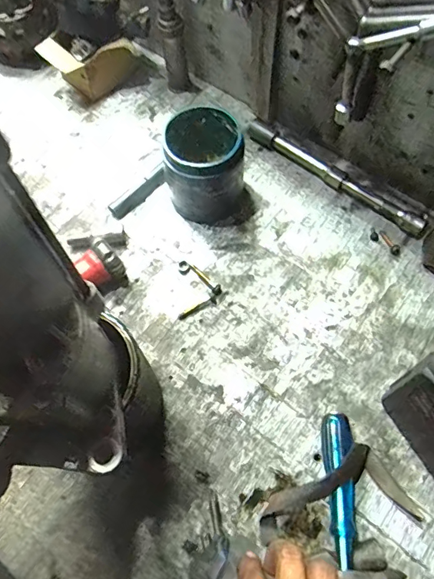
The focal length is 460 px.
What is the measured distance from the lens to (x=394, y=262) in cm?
53.2

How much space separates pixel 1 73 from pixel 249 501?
2.219 ft

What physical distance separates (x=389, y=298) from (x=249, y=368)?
6.98 inches

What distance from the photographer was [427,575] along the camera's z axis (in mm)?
403

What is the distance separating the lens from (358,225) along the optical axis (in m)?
0.56

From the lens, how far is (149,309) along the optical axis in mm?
516

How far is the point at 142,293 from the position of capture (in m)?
0.53

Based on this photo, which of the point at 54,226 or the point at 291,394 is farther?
the point at 54,226

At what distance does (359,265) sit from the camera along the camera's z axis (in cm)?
53.2

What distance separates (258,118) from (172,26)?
154mm

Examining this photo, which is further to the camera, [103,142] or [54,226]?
[103,142]

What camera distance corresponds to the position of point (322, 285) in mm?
523

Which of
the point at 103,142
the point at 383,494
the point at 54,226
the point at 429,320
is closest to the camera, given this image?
the point at 383,494

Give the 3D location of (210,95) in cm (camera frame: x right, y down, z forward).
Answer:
(-0.9, -27.7, 65.4)

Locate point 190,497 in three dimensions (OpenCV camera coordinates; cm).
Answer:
(-2.5, 19.6, 43.1)

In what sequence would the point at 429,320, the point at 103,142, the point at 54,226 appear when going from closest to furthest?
1. the point at 429,320
2. the point at 54,226
3. the point at 103,142

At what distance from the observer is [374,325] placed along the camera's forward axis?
1.643ft

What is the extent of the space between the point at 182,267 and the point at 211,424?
0.18 metres

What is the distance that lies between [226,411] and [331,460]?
0.11 meters

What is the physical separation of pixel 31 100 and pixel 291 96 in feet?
1.22

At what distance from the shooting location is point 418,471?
438mm

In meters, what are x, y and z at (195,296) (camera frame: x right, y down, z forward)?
(-0.024, 0.008, 0.520)
